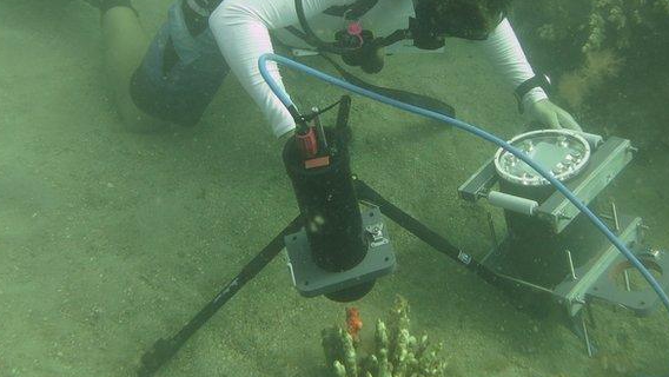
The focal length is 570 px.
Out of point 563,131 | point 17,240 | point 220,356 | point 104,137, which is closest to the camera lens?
point 563,131

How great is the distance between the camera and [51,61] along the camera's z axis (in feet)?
19.9

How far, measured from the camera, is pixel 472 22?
8.30 ft

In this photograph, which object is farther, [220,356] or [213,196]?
[213,196]

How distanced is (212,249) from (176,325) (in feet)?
2.01

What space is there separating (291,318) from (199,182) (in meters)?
1.52

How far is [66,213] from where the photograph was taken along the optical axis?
451cm

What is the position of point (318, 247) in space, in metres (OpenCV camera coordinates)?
(-0.06, 0.24, 2.41)

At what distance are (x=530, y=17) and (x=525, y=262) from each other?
3.10 meters

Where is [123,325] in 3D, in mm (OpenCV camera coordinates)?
(-1314, 853, 3844)

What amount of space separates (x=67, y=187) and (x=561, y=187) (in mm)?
3835

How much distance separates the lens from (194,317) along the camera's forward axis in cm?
339

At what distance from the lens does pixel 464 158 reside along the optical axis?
475 cm

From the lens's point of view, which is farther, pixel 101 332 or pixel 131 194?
pixel 131 194

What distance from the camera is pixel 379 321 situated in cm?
339

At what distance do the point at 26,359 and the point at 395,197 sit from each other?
2.59 metres

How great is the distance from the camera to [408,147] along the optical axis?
4861mm

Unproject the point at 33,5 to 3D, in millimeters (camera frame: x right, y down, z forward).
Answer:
(-3379, -2090, 6709)

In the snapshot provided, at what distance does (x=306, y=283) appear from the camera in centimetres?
249

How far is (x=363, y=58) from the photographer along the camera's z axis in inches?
120

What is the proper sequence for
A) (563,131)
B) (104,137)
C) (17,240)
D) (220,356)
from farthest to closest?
(104,137) → (17,240) → (220,356) → (563,131)

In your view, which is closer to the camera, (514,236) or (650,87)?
(514,236)

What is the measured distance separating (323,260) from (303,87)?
11.1 ft
